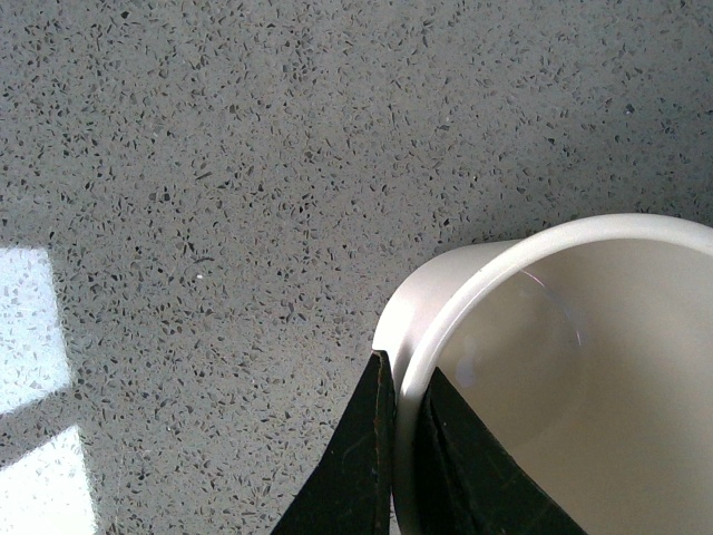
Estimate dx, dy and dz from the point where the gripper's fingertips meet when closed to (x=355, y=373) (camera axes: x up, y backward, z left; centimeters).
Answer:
(-1.6, -6.4, 0.9)

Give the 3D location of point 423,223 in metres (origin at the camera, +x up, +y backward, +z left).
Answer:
(0.019, -0.167, -0.026)

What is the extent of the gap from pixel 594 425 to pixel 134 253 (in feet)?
0.566

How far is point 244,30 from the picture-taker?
0.164 metres

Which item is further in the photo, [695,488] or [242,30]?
[242,30]

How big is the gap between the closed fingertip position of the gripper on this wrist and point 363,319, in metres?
0.065

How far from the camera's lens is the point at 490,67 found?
0.551ft

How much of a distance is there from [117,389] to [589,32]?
0.224 meters

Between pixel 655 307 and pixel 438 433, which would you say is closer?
pixel 438 433

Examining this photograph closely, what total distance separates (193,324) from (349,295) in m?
0.058

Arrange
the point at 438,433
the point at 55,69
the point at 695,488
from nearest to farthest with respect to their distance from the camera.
the point at 438,433, the point at 695,488, the point at 55,69

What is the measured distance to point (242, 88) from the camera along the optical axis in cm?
16.4

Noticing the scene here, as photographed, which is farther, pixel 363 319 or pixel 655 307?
pixel 363 319

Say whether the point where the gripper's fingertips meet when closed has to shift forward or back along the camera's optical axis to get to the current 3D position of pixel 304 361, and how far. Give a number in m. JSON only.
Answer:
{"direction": "forward", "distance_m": 0.063}

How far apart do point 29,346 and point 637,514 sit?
20.2 centimetres

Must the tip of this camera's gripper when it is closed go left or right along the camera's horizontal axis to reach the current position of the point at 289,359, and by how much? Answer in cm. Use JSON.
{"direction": "left", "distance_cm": 3.3}

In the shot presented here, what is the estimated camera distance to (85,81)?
0.162 meters

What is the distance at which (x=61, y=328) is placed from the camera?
0.161m

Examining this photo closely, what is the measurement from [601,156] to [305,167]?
0.373ft

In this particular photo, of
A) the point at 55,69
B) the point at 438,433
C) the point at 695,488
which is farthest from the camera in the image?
the point at 55,69

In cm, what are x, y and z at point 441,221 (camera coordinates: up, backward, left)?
(2.0, -16.7, -3.2)

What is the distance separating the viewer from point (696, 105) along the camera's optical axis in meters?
0.172

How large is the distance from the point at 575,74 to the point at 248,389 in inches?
6.79

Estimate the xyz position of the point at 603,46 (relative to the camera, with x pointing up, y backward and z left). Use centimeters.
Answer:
(8.8, -17.1, -9.6)

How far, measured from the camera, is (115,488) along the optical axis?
0.161 meters

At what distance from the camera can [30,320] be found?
0.526 feet

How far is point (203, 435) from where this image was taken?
0.163 m
